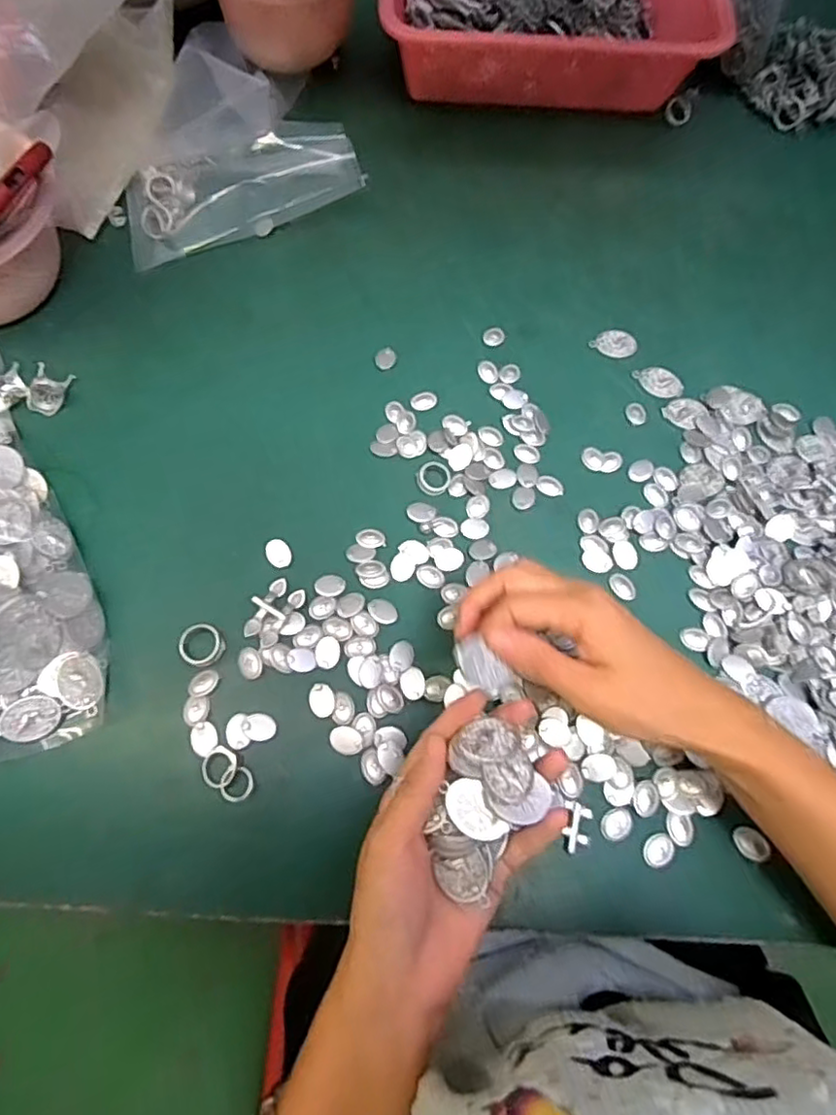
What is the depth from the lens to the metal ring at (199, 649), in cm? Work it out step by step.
Opposite edges: (177, 645), (226, 645)
Actual span across the line of sight ≈ 3.0 cm
Span in the image = 226 − 177 = 49 px
Focal length ≈ 620 px
Distance = focal length × actual span / span in the image = 620 × 3.0 / 49 = 38.0 cm
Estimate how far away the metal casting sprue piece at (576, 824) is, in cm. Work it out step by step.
Opposite edges: (577, 801), (571, 854)
Actual span across the line of sight ≈ 3.0 cm
Span in the image = √((577 − 571)² + (854 − 801)²) = 53 px
Distance = focal length × actual span / span in the image = 620 × 3.0 / 53 = 35.1 cm
